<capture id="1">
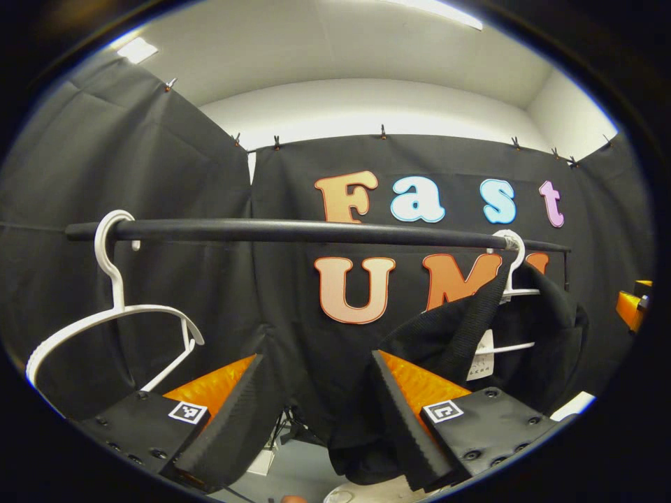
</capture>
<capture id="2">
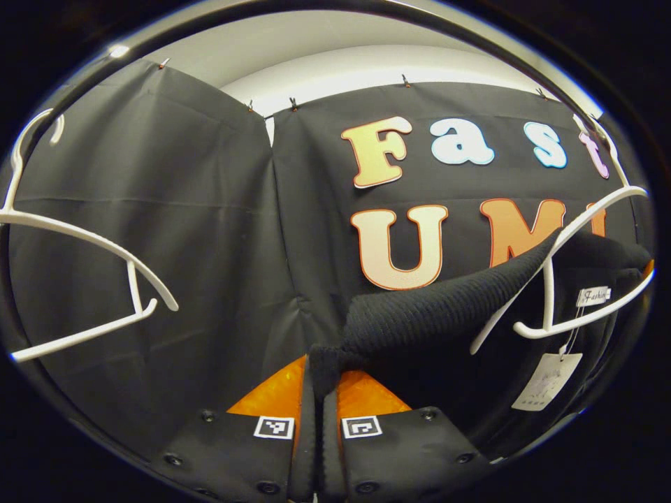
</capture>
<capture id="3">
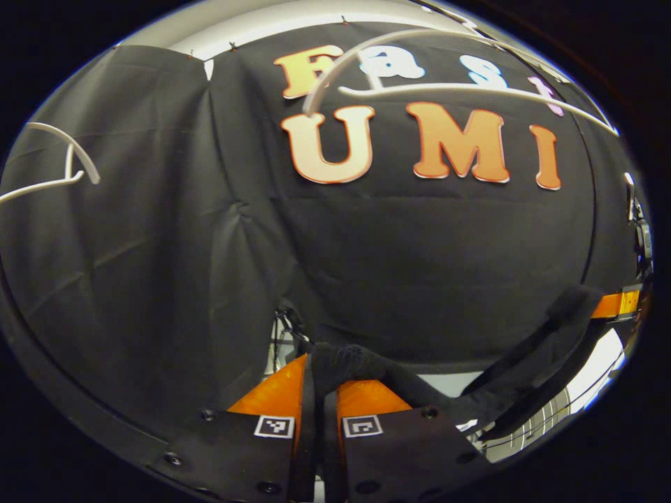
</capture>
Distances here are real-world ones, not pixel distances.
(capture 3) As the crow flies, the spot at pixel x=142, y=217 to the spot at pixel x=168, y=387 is 63 cm.
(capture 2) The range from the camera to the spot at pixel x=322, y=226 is 89 cm.
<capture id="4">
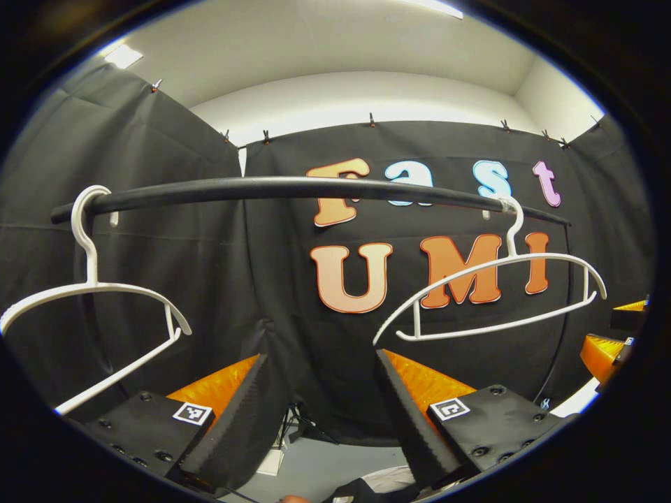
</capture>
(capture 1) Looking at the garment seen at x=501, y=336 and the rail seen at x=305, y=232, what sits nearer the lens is the rail.
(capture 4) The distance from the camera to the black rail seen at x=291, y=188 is 15 cm.
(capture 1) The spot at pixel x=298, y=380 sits 96 cm from the camera.
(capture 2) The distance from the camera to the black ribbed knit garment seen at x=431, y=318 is 11 cm.
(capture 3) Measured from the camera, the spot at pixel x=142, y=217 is 46 cm away.
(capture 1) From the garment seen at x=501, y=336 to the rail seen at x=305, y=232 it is 36 cm.
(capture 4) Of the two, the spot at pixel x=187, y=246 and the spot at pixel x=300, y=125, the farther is the spot at pixel x=300, y=125.
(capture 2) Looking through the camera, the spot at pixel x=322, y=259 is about 90 cm away.
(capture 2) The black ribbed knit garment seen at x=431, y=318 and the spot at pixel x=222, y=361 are 67 cm apart.
